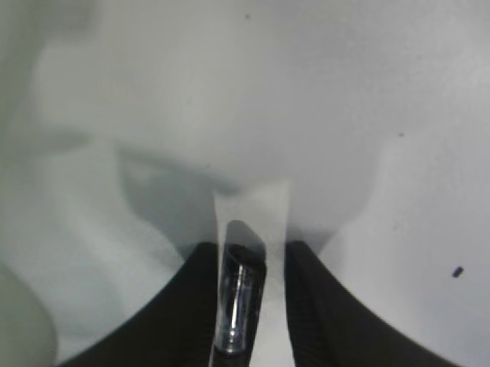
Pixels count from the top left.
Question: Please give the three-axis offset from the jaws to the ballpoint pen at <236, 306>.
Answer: left 0.5 centimeters; down 0.4 centimeters; back 1.3 centimeters

